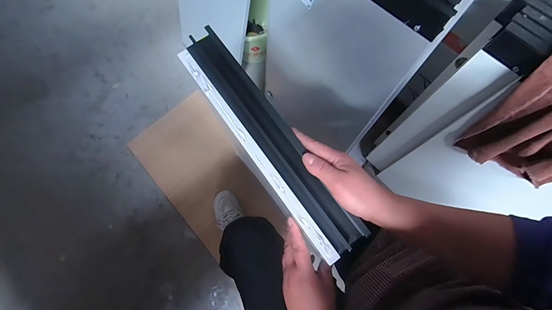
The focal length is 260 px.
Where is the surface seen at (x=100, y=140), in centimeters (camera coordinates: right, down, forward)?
(-77.7, -6.5, 115.2)

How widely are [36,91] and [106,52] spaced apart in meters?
0.38

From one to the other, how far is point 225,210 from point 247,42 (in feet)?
2.16

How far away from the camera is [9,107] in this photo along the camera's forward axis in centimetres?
122.6

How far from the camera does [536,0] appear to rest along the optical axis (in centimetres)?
42.5

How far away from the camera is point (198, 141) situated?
3.645ft

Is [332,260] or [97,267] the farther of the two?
[97,267]

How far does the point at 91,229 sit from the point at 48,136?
49.2cm

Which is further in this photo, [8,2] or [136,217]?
[8,2]

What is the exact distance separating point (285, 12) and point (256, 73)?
0.54 m

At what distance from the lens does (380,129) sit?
3.658 feet

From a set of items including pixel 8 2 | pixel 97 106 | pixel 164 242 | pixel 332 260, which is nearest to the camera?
pixel 332 260

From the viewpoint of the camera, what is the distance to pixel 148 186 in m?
1.08

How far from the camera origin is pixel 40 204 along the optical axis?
1.07 metres

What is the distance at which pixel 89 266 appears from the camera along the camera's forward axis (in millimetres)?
1009

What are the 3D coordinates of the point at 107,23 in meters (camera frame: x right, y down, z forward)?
(-0.848, -0.665, 1.312)

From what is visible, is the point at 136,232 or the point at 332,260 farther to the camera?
the point at 136,232

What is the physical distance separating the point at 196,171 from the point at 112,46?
0.78m

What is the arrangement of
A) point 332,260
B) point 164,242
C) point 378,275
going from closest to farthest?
point 332,260 < point 378,275 < point 164,242

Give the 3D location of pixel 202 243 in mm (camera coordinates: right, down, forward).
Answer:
(-282, 340, 994)

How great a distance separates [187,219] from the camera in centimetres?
101.2

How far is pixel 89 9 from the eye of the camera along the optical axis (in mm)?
1348

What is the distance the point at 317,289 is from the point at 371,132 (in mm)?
907
